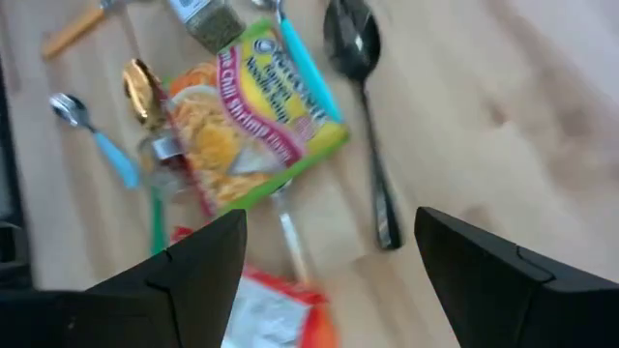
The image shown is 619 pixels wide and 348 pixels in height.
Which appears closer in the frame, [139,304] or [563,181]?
[139,304]

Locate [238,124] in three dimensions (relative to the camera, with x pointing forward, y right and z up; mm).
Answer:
(224, -49, 34)

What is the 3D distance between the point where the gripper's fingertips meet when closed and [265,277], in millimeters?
128

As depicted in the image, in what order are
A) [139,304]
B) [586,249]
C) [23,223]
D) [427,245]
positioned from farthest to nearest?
[23,223] > [586,249] > [427,245] > [139,304]

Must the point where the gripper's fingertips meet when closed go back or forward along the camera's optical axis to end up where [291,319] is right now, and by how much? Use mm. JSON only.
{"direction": "forward", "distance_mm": 98}

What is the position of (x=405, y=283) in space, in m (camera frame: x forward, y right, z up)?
(0.223, 0.070, -0.079)

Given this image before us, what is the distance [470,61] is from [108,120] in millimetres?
343

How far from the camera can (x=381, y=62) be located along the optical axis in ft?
0.840

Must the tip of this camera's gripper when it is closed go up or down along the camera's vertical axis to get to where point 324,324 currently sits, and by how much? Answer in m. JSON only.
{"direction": "down", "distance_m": 0.088}

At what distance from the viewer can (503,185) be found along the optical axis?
0.711 feet

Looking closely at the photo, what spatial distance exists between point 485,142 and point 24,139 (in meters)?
0.466

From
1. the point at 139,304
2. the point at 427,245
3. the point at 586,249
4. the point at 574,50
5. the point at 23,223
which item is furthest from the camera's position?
the point at 23,223

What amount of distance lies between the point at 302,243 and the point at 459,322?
0.172 meters

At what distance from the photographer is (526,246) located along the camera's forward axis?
0.207m

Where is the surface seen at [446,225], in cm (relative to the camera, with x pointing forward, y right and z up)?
(8.8, 3.9, -1.5)

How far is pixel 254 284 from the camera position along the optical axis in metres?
0.216

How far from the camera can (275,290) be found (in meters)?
0.212

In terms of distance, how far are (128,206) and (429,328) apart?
0.915ft

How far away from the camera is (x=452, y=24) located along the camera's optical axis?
0.246 meters

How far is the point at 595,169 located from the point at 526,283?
0.206m

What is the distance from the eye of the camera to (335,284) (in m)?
0.236

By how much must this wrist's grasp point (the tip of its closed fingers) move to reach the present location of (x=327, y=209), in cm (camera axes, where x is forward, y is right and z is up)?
(13.8, 0.5, -1.1)

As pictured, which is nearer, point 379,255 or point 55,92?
point 379,255

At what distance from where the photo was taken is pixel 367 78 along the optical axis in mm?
256

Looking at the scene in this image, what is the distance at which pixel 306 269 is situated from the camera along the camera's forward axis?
0.798 ft

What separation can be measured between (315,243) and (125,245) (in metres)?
0.184

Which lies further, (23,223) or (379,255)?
(23,223)
